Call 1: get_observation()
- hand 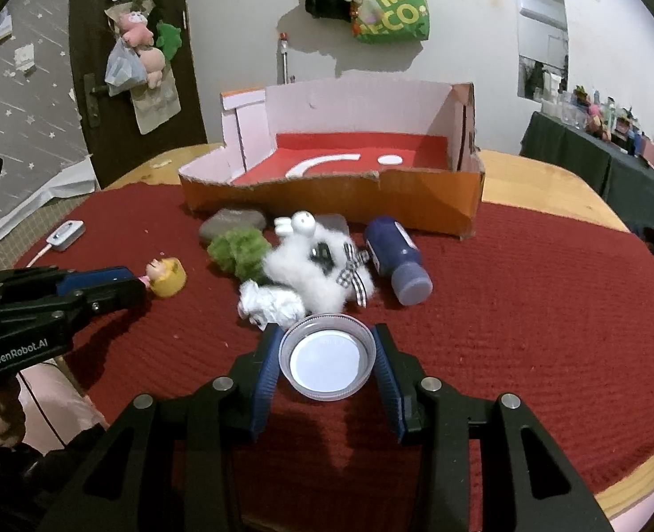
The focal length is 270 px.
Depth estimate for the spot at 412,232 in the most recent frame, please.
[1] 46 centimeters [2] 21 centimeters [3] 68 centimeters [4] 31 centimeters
2
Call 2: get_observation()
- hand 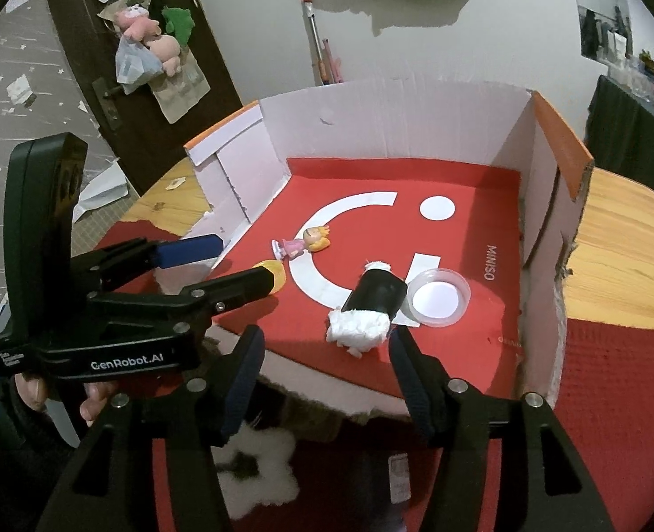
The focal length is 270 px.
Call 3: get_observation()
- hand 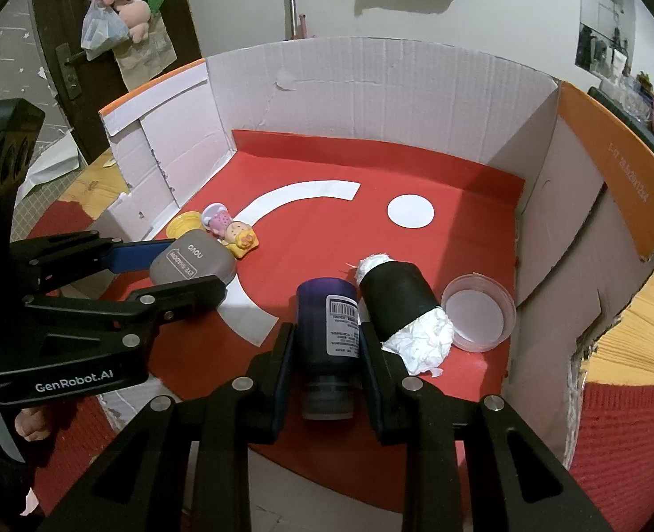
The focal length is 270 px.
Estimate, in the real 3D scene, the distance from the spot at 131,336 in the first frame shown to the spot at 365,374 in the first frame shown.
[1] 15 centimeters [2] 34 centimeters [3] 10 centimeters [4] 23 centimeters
1
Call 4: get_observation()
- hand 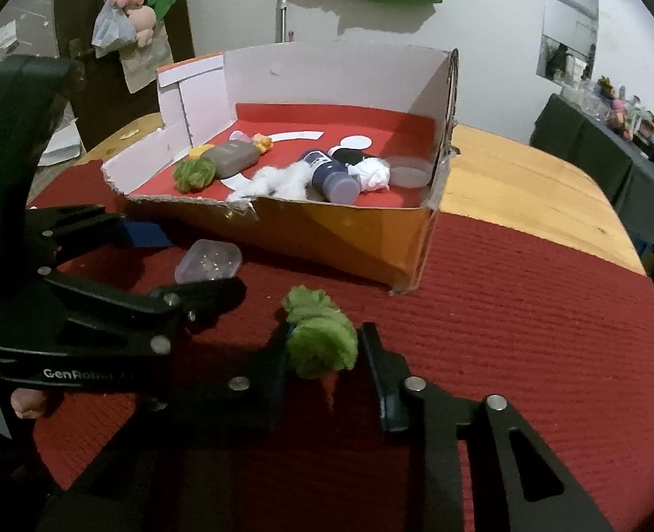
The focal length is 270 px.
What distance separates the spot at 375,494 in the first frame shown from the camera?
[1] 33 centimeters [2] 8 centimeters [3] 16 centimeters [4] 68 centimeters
2
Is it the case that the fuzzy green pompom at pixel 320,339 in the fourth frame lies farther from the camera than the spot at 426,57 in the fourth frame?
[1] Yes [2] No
2
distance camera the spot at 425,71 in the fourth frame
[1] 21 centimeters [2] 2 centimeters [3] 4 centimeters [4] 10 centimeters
1
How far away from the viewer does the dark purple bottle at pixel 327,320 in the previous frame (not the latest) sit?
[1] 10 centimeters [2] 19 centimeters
1
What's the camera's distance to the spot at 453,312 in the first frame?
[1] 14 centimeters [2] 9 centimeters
1
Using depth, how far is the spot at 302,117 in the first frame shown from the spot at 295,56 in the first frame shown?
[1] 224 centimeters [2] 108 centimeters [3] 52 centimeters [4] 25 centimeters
2
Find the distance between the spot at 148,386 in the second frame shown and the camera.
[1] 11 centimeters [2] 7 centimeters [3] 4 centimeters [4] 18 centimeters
4
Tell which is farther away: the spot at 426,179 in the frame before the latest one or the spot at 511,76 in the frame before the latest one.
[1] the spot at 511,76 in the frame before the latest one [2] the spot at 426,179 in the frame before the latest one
2
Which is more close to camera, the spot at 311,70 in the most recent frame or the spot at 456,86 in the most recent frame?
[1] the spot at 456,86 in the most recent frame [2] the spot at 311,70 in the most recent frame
1
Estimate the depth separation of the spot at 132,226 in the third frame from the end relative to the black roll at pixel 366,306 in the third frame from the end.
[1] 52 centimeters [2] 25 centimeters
2
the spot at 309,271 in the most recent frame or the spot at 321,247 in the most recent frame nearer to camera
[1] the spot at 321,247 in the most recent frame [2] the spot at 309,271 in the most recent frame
1
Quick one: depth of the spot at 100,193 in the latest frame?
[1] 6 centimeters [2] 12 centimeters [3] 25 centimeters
3
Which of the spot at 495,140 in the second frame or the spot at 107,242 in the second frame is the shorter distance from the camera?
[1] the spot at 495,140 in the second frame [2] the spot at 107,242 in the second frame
1
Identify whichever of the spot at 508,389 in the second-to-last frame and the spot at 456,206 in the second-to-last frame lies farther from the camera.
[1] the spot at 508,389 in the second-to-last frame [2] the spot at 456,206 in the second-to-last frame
2
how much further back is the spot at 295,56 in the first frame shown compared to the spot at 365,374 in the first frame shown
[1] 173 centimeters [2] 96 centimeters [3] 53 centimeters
2
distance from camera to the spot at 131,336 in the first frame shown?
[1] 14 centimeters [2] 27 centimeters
1
